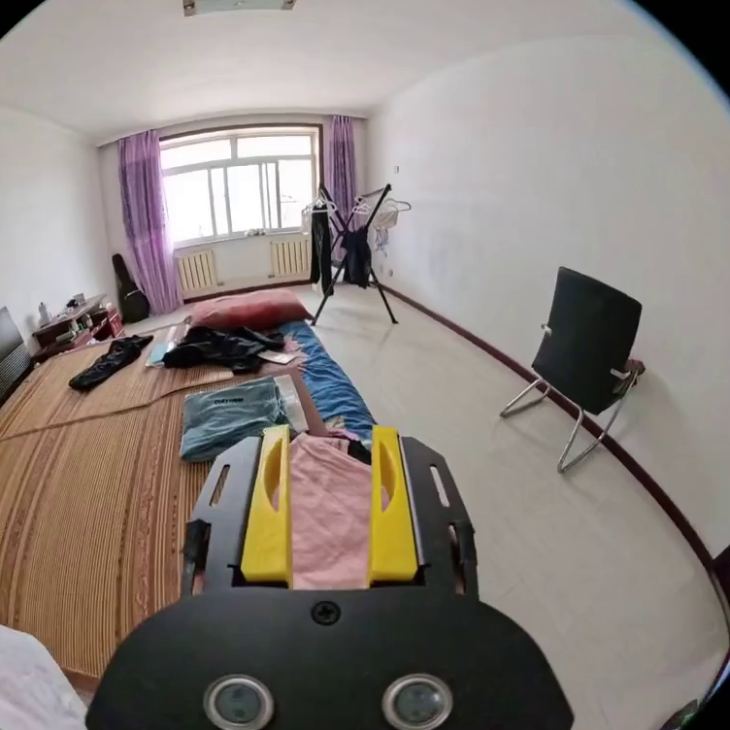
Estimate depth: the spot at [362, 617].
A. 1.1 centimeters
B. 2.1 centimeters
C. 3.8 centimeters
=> C.
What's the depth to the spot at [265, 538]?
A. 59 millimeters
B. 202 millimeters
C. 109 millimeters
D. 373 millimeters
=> A.
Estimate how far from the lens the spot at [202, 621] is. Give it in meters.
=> 0.031 meters
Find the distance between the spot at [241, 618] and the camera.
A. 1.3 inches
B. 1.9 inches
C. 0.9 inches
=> A.
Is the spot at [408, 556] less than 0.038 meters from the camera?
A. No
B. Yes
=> A.
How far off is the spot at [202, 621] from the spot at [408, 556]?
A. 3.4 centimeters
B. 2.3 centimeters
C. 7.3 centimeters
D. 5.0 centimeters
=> D.
